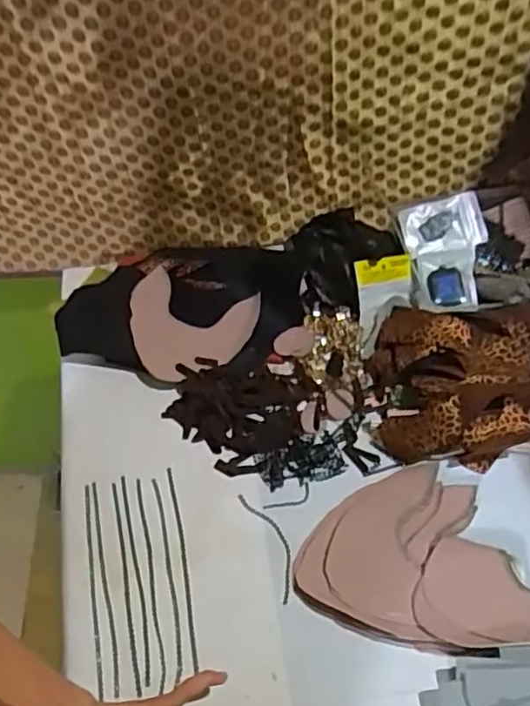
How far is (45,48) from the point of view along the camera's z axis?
819 mm

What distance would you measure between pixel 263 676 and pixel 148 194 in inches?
27.64

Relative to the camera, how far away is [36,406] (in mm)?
1396

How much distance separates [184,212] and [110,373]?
1.068 ft

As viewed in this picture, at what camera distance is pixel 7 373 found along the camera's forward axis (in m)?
1.314

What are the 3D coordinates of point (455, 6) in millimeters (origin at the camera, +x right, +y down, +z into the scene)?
(205, -376, 841)

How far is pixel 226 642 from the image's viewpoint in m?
0.604

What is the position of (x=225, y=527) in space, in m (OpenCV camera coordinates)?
(-0.048, 0.201, 0.689)

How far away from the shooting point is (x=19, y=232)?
3.350 feet

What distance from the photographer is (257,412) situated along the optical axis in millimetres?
786

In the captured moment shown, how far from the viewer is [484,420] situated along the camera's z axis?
72.5cm

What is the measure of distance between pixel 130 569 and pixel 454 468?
38.0 centimetres

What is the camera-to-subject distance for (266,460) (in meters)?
0.745

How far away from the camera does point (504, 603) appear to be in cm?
63.7

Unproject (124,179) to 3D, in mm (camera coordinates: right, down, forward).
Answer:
(-213, -235, 970)

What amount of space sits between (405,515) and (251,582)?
0.181 m
